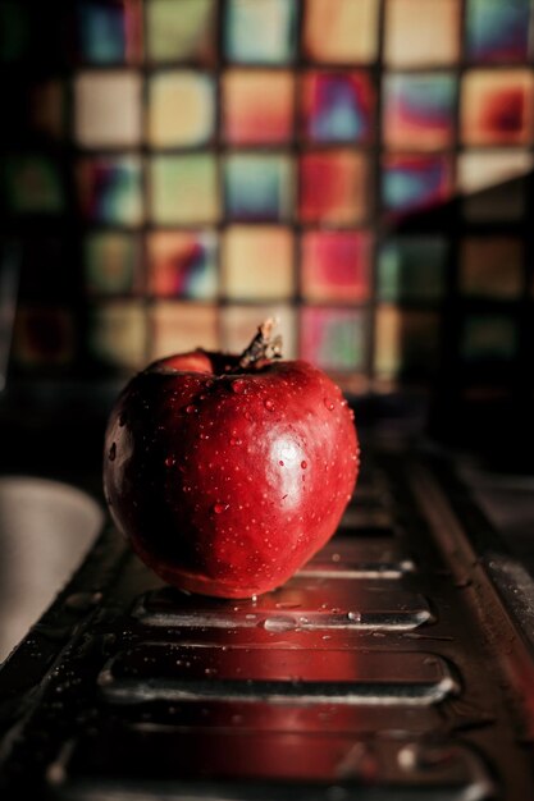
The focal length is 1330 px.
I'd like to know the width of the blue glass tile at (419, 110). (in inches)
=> About 1.1 in.
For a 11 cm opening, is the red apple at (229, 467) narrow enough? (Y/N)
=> Y
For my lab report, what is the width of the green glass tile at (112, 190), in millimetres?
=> Close to 27 mm.
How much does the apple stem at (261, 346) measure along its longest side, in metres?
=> It's about 0.016 m long.
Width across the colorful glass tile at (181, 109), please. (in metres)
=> Approximately 0.025 m.
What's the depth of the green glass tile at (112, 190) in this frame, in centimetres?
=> Roughly 52.1 cm from the viewpoint.
